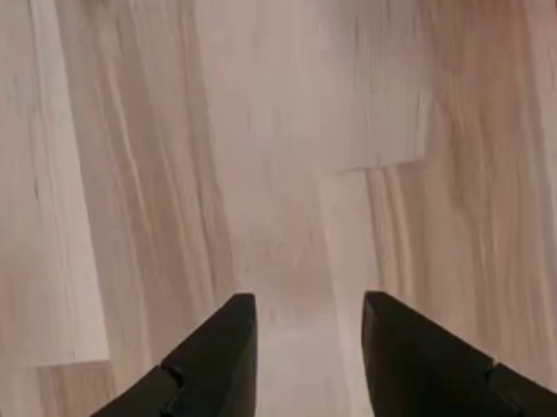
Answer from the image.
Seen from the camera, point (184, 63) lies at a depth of 20.7 cm.
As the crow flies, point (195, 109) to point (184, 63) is 1.8 cm.
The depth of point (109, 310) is 21.1 cm.
